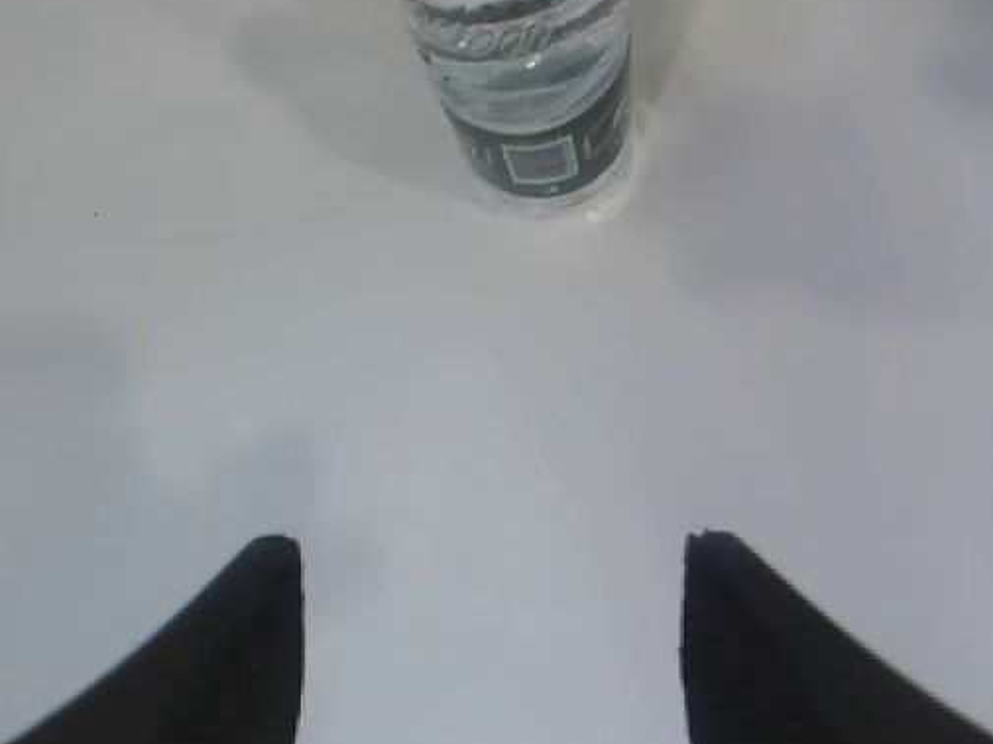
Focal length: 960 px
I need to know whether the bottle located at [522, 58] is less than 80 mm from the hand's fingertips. No
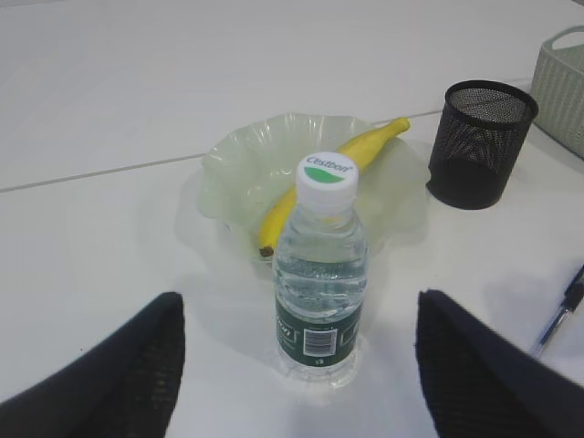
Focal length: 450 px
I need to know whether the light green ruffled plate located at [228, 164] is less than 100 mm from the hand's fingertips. No
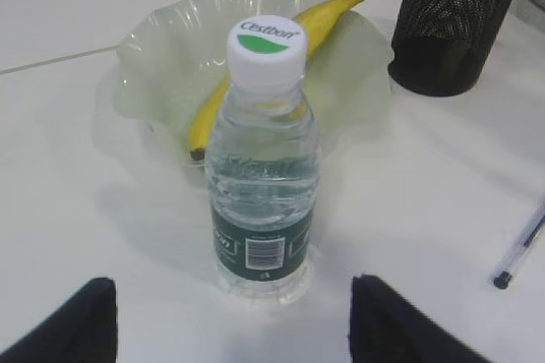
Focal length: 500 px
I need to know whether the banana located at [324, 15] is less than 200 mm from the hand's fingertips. No
